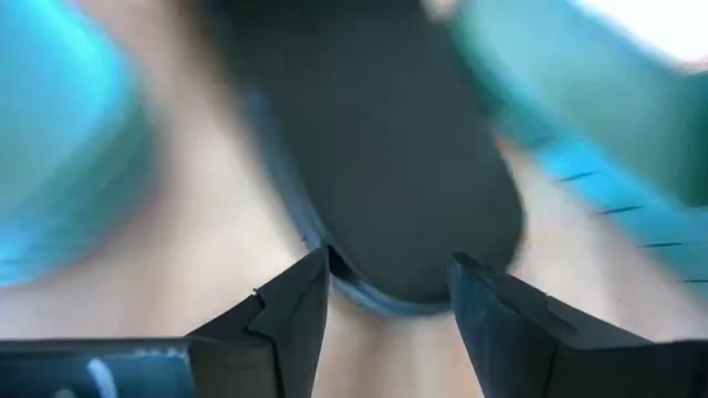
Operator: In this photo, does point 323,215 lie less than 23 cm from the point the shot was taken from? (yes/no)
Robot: Yes
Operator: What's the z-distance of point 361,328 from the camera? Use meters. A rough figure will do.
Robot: Point 361,328 sits about 0.13 m away.
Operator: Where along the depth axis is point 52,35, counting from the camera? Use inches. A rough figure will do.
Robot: 5 in, roughly.
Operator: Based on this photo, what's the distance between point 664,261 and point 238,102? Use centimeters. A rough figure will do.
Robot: Just about 21 cm.
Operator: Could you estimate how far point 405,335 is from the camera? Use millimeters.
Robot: Around 131 mm.
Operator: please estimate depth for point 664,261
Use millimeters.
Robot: Looks like 175 mm.
